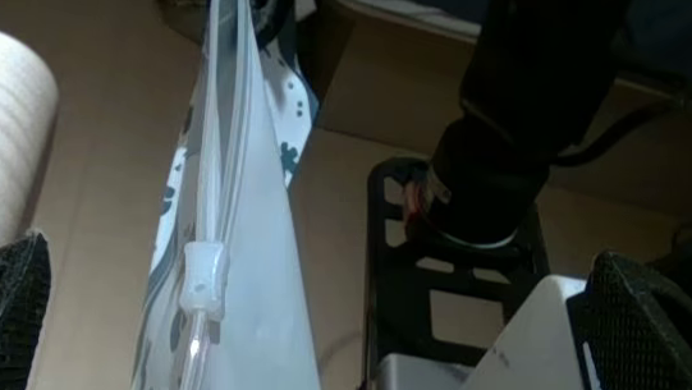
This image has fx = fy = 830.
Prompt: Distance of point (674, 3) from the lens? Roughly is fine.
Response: 5 ft

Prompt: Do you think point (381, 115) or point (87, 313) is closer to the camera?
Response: point (87, 313)

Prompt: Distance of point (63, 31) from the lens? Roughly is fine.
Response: 5 ft

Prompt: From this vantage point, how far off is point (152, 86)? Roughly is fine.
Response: 5 ft

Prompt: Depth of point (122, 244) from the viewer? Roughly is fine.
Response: 4 ft

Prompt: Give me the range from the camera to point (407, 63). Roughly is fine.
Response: 5 ft

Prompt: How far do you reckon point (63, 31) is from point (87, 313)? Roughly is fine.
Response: 2 ft

